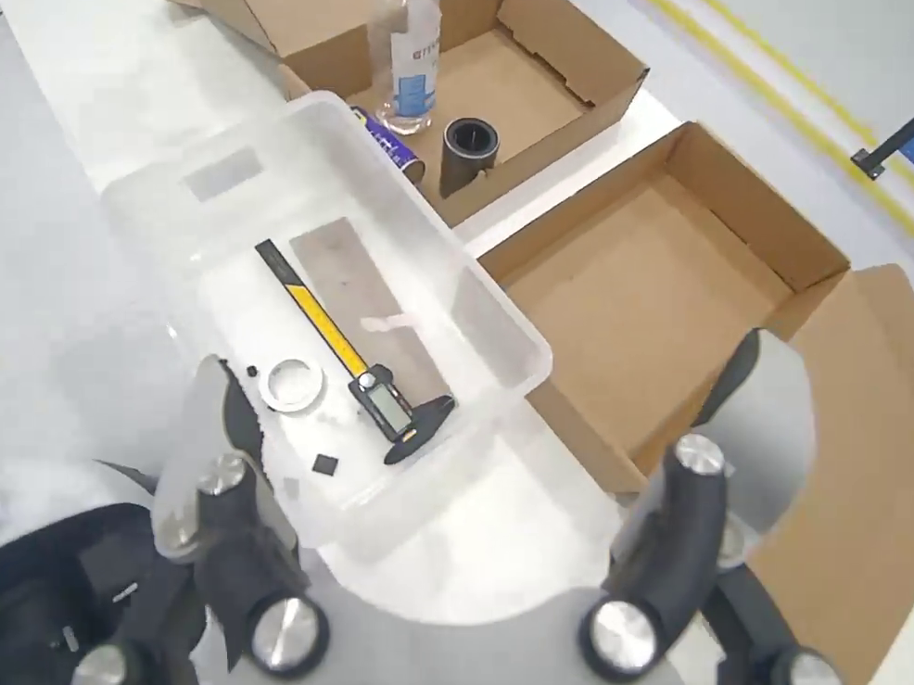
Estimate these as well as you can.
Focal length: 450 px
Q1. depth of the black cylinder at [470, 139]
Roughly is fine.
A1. Approx. 16 in

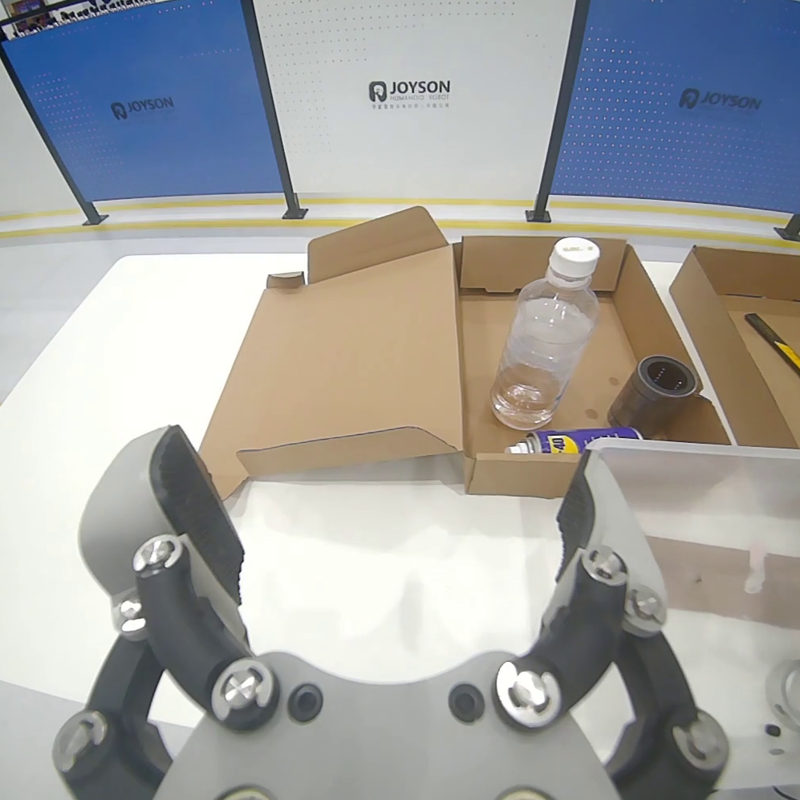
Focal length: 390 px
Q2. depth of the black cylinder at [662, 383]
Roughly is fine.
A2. Approx. 14 in

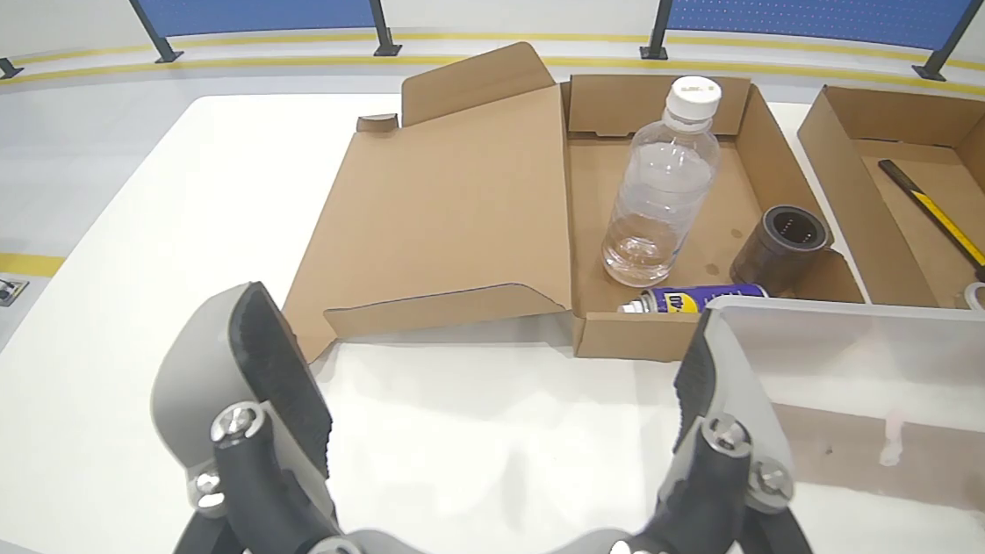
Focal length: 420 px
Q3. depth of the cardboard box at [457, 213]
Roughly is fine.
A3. Approx. 16 in

